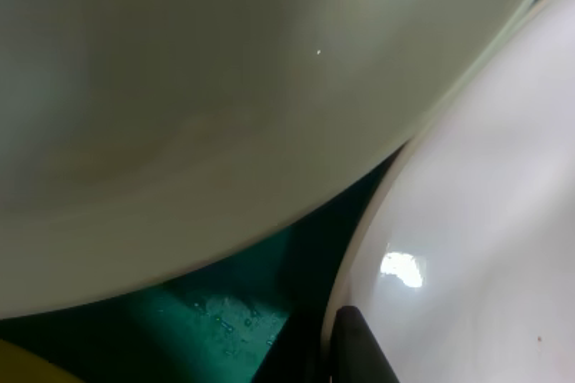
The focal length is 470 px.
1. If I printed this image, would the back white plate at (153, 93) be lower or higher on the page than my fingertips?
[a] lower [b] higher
b
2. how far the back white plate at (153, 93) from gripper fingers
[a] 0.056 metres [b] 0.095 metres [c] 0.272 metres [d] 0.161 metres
a
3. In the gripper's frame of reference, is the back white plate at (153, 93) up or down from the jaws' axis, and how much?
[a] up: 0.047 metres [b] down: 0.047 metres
a
